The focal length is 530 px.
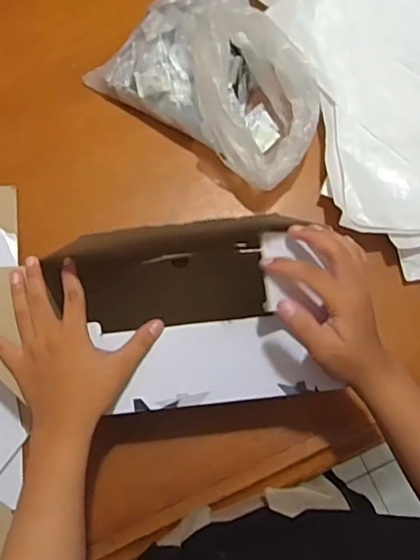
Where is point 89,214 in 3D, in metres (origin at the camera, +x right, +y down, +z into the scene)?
(-0.144, -0.078, 0.633)

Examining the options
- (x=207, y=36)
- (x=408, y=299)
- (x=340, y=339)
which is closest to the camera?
(x=340, y=339)

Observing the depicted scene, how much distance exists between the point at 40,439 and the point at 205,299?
252 millimetres

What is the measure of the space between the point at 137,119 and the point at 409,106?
31.9cm

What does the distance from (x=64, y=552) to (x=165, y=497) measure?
6.97 inches

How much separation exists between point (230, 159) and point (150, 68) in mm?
141

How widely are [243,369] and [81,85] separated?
0.413 m

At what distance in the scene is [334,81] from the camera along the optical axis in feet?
2.058

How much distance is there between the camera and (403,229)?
56.7 centimetres

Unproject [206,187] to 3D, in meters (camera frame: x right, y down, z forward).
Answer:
(-0.005, -0.110, 0.631)

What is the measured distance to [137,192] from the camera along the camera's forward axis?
643 mm

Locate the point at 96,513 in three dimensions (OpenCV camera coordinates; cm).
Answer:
(-11.9, 24.3, 55.6)

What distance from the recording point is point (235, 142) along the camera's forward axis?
1.864 ft

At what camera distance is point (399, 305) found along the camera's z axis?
608 millimetres

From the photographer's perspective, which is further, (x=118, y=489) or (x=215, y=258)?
(x=215, y=258)

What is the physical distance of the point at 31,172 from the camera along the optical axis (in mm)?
635

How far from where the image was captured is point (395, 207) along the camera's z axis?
58.2cm

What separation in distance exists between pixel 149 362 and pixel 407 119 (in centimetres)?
40.1

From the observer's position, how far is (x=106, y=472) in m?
0.557

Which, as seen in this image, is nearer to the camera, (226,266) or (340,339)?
(340,339)

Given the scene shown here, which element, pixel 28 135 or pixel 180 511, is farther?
pixel 28 135

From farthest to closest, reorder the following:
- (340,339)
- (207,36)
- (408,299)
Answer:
(408,299) > (207,36) > (340,339)

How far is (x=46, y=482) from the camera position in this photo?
1.363 ft
